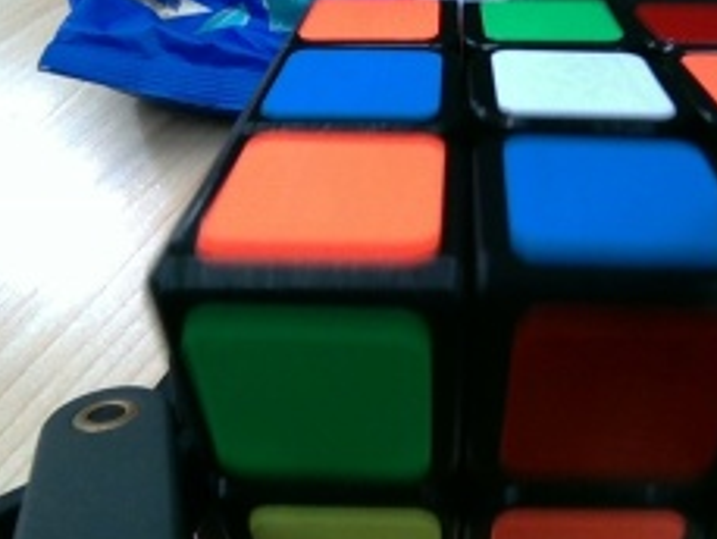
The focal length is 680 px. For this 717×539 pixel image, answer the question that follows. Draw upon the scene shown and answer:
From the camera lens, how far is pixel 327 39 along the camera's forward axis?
69 millimetres

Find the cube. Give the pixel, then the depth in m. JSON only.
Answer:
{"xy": [480, 368], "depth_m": 0.048}

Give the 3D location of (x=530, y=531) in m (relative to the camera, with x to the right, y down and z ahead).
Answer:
(0.016, 0.024, 0.060)

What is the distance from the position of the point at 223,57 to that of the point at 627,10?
169 millimetres

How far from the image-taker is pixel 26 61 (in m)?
0.299

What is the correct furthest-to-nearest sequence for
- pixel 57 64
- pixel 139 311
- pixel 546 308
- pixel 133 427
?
pixel 57 64, pixel 139 311, pixel 133 427, pixel 546 308

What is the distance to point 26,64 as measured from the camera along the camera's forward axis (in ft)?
0.977

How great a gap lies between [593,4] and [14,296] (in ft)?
0.633

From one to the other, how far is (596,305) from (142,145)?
225 mm

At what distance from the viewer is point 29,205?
0.781 feet

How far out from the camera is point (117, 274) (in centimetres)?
20.9

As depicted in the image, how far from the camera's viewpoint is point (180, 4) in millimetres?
252

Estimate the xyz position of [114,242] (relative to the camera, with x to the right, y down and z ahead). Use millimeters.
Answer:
(-73, -8, 218)

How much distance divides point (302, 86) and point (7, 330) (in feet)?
0.567

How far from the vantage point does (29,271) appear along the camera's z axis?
0.218 meters

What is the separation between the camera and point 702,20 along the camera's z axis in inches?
2.56

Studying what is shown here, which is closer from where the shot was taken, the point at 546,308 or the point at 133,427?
the point at 546,308

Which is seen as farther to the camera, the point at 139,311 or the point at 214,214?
the point at 139,311
